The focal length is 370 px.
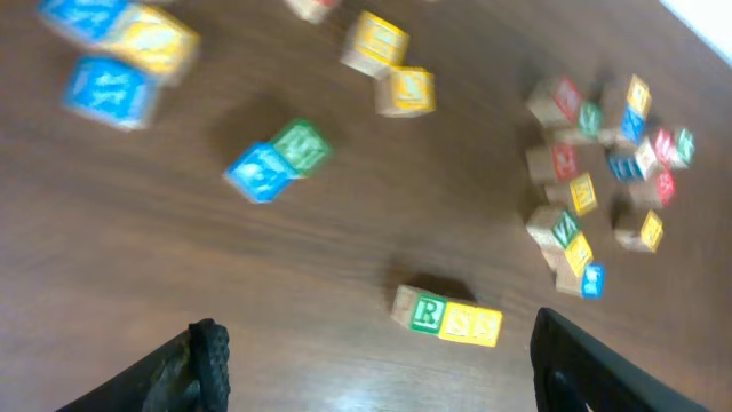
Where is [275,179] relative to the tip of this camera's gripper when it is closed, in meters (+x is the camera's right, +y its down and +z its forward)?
(-0.059, -0.052, 0.151)

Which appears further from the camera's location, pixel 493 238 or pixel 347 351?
pixel 493 238

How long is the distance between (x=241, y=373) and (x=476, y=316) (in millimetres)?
192

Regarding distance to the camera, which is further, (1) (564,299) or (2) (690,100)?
(2) (690,100)

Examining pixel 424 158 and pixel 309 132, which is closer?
pixel 309 132

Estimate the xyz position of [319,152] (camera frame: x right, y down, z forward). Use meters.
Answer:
(-0.032, -0.037, 0.257)

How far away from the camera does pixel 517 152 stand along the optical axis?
37.1 cm

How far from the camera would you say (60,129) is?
22.4 centimetres

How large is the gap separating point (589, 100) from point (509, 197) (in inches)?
6.32

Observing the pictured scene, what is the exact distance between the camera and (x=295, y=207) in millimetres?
283

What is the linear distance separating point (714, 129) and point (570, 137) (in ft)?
1.039

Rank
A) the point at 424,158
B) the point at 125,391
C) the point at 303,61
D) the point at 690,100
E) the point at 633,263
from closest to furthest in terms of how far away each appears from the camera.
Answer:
the point at 125,391, the point at 303,61, the point at 424,158, the point at 633,263, the point at 690,100

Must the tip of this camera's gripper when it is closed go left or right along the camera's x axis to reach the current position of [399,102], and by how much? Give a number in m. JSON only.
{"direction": "right", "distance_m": 0.027}

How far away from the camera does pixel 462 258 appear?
34.6 cm

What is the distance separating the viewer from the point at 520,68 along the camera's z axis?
37.1 centimetres

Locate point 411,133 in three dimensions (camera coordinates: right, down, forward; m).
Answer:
(0.039, -0.063, 0.322)

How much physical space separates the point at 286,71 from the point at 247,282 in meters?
0.159

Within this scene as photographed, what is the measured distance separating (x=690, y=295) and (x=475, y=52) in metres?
0.457

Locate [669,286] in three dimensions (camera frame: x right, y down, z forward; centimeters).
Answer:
(39.7, 10.5, 48.0)

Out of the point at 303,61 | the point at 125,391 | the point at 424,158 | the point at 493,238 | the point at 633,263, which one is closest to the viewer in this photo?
the point at 125,391

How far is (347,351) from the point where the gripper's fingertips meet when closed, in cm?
22.5

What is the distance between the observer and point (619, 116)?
1.279 ft

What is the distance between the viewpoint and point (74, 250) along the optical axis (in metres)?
0.229

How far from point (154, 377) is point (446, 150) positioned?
30.4 centimetres

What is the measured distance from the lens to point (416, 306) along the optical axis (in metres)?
0.292

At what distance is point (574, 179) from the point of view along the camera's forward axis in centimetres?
36.3

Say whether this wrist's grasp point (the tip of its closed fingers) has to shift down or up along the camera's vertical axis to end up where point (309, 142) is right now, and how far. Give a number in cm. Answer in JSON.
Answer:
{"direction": "up", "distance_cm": 7.7}
